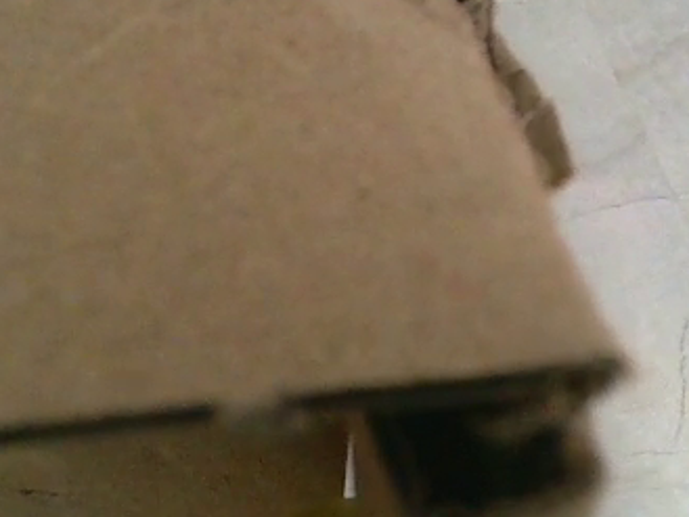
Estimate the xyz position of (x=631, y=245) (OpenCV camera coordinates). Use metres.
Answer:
(0.099, -0.004, 0.281)

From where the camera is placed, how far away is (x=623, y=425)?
11.20 inches

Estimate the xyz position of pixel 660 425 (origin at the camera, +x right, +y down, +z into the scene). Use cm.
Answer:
(11.2, 5.9, 28.7)

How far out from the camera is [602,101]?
0.276m

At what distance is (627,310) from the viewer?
0.282 m

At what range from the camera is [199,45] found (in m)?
0.069

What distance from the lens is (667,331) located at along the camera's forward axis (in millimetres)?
286

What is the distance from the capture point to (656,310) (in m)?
0.285

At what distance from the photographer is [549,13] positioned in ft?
0.888

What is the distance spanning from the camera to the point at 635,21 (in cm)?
27.7

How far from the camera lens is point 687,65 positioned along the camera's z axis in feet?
0.924
